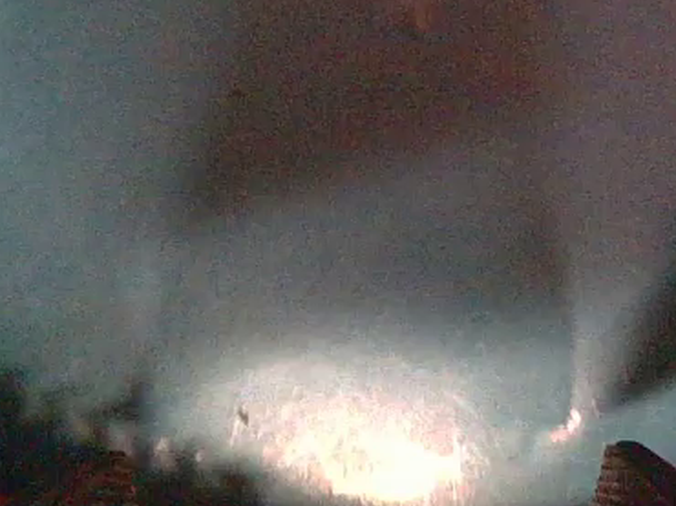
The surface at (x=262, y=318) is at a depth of 10.3cm.
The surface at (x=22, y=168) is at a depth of 9.8cm.
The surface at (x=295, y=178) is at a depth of 9.6cm.
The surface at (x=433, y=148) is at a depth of 9.4cm.
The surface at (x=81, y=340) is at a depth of 10.5cm.
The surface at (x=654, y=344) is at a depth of 10.1cm.
